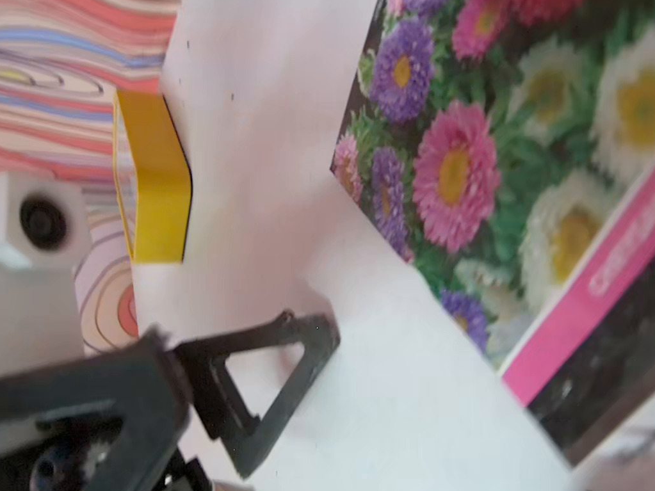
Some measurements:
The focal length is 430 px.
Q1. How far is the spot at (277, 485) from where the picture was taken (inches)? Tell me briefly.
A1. Roughly 10.0 inches from the viewpoint.

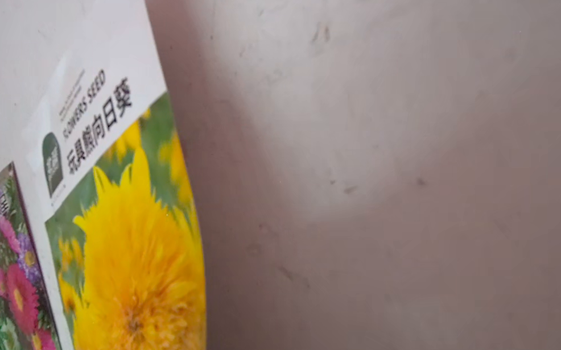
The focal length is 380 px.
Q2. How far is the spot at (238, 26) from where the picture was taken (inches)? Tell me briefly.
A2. Roughly 3.9 inches from the viewpoint.

